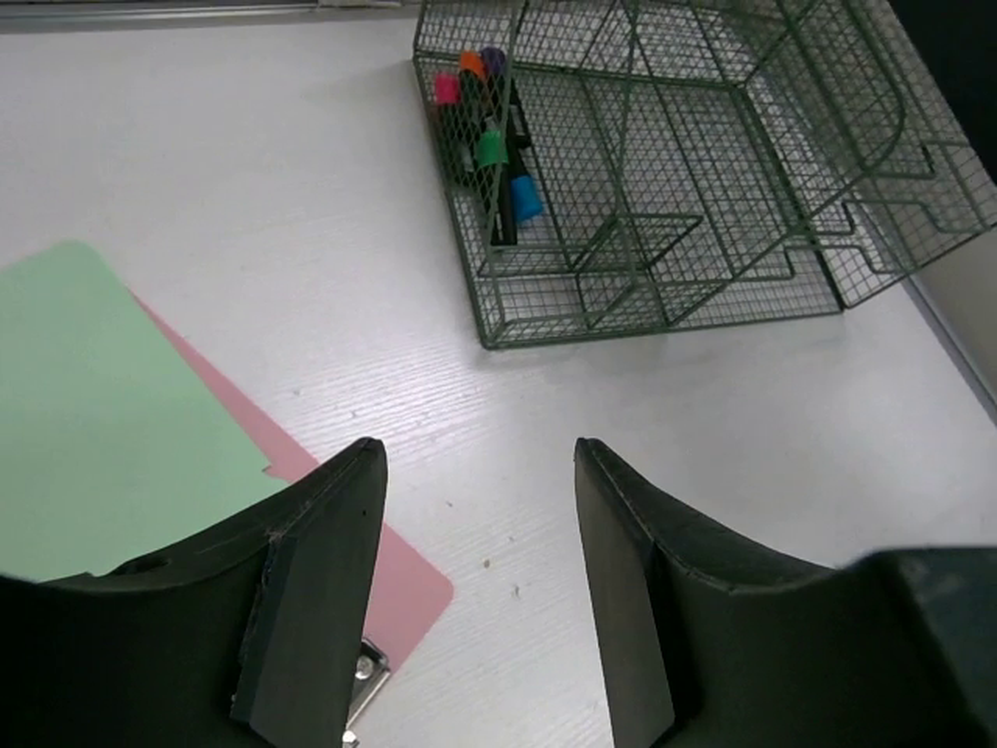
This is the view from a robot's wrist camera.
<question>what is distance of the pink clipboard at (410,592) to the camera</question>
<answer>Approximately 38.4 centimeters.</answer>
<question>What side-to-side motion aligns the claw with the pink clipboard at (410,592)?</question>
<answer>5.2 centimeters to the left.</answer>
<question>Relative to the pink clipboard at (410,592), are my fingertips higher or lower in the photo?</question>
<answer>Higher.</answer>
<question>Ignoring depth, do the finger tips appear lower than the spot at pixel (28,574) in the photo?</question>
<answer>No.</answer>
